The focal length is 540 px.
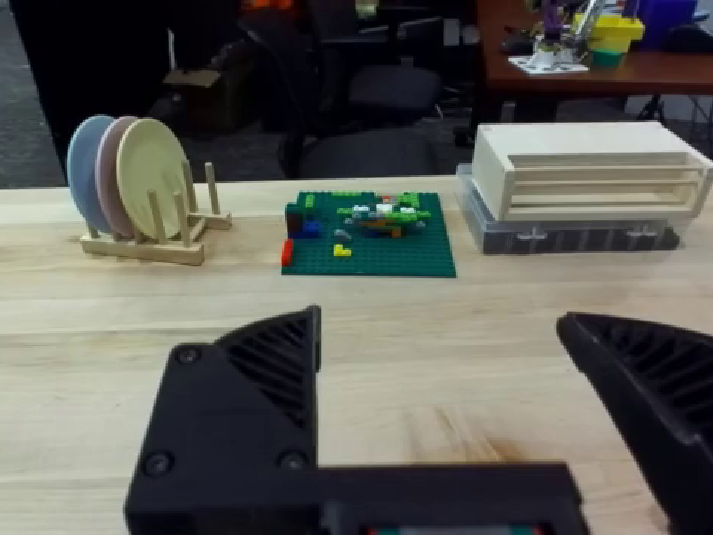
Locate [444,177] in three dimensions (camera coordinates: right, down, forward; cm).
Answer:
(10.8, -11.0, 67.3)

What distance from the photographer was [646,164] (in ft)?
1.70

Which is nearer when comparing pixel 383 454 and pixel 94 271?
pixel 383 454

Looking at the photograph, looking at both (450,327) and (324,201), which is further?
(324,201)

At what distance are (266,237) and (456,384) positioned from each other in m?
0.26

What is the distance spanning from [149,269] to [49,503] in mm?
242

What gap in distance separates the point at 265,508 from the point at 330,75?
2.07 metres

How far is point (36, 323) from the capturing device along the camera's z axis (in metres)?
0.44

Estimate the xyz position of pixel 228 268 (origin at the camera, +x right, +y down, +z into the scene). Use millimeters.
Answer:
(-123, 1, 509)

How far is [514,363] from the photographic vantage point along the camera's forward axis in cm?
41.4

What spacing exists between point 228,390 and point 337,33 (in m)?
2.15

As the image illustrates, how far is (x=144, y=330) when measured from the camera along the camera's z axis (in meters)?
0.44

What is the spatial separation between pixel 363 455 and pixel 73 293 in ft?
1.01

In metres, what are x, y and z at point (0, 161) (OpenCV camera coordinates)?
(-1.837, -0.549, 2.699)

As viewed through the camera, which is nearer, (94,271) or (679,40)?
(94,271)

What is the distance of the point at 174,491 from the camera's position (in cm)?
9.4

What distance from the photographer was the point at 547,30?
5.049 feet

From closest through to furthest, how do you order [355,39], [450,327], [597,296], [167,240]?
[450,327] < [597,296] < [167,240] < [355,39]

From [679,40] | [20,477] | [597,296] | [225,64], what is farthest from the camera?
[225,64]

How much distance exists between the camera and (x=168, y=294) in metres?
0.48

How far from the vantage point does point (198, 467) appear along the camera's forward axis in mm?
98

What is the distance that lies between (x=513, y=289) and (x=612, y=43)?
4.225 feet

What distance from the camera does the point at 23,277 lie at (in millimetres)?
494
